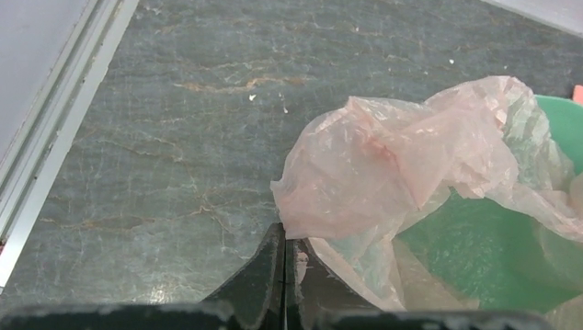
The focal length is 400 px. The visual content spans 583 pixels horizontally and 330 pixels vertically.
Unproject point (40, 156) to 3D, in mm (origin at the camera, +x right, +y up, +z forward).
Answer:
(-291, 9, 458)

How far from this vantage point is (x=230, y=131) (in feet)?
1.66

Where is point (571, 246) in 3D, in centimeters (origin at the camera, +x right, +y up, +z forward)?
(19.2, -5.6, 26.8)

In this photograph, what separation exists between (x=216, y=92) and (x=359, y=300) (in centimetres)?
47.1

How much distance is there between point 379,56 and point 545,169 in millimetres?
369

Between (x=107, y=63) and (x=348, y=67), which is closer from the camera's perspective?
(x=107, y=63)

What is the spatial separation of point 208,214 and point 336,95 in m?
0.24

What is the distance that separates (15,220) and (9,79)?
16.1 cm

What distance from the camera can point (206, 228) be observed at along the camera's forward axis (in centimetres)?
45.6

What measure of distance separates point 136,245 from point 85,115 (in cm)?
17.1

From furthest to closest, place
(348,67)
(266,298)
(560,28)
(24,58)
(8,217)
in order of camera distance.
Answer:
(560,28), (348,67), (24,58), (8,217), (266,298)

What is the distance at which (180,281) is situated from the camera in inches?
16.93

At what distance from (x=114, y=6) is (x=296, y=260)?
551 mm

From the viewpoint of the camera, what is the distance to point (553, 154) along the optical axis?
0.27 metres

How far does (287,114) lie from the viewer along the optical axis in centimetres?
53.1

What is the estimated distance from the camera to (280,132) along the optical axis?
518 mm

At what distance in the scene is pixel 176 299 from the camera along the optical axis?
423 mm

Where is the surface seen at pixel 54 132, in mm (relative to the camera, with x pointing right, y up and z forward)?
(-283, 38, 473)

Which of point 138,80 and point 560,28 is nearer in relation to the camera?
point 138,80

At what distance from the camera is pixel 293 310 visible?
7.5cm

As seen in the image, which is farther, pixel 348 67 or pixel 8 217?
pixel 348 67

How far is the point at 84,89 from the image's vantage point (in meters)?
0.49

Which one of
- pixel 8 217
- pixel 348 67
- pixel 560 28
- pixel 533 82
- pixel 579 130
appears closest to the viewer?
pixel 579 130
